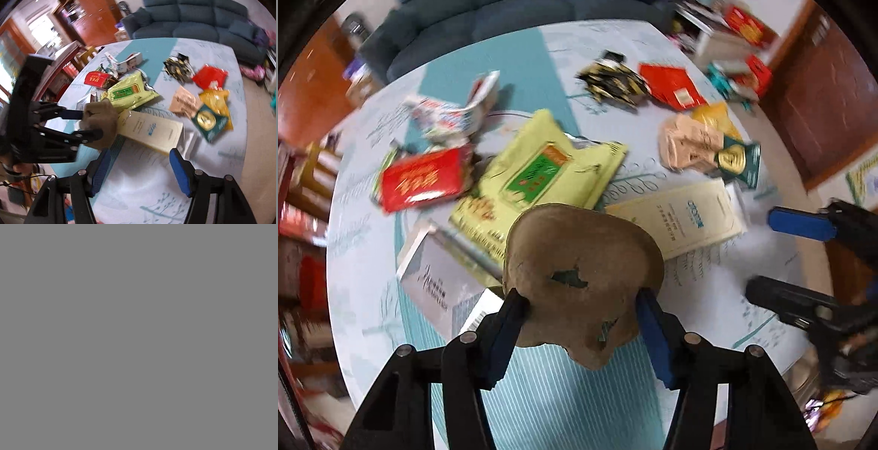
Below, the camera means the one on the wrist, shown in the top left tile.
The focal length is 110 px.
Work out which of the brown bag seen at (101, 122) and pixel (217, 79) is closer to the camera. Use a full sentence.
Of the brown bag seen at (101, 122) and pixel (217, 79), nearest the camera position is the brown bag seen at (101, 122).
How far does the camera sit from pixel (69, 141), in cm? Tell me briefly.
The z-distance from the camera to pixel (69, 141) is 11.6 cm.
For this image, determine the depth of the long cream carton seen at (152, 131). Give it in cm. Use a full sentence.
Looking through the camera, the long cream carton seen at (152, 131) is about 17.3 cm away.
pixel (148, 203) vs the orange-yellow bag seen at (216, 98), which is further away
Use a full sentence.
Checking pixel (148, 203) against the orange-yellow bag seen at (216, 98), the farther from the camera turns out to be the orange-yellow bag seen at (216, 98).
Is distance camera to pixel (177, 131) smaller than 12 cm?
No
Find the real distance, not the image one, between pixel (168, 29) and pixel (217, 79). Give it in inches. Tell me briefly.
The distance of pixel (168, 29) from pixel (217, 79) is about 53.8 in.
